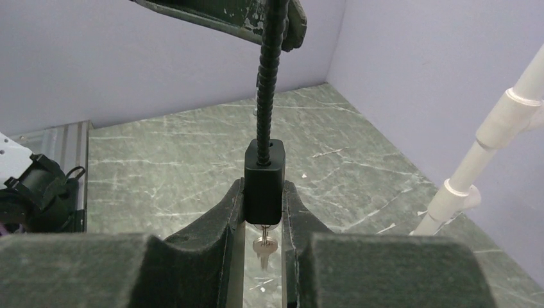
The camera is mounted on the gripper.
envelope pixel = not in frame
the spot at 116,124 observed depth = 29 inches
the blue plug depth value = not in frame
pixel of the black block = 263,181
